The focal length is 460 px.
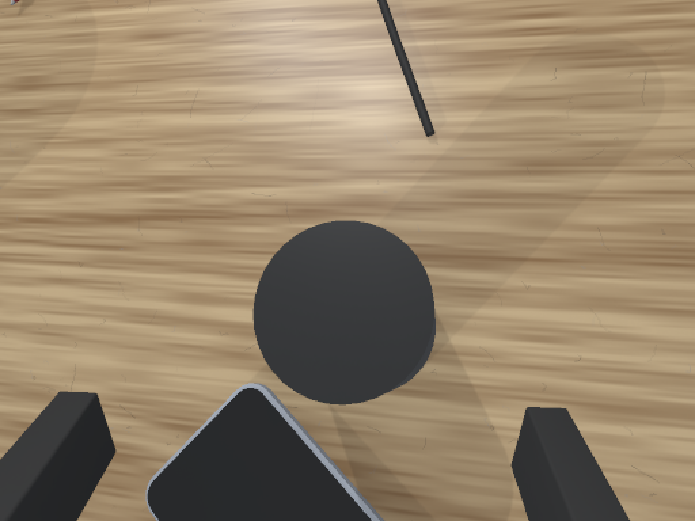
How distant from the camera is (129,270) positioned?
25.1 centimetres

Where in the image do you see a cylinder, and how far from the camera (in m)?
[345, 312], 0.155 m

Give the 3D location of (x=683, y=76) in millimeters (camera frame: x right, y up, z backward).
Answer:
(158, 87, -217)

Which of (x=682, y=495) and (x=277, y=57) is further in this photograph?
(x=277, y=57)

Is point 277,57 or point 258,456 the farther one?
point 277,57

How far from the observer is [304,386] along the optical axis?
0.499 ft

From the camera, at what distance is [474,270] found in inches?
8.49

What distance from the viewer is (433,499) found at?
19.7 centimetres

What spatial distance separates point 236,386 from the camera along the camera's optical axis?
225mm

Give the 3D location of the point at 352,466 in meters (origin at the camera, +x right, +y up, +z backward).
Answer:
(0.002, -0.092, -0.206)

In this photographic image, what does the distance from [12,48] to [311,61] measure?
20.9cm

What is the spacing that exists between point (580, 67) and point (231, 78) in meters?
0.186

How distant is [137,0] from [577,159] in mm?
280

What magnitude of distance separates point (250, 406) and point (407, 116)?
0.164 metres

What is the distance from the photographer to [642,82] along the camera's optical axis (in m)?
0.220

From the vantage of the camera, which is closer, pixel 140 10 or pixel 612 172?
pixel 612 172

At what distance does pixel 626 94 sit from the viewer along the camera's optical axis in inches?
8.68

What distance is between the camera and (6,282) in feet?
0.867
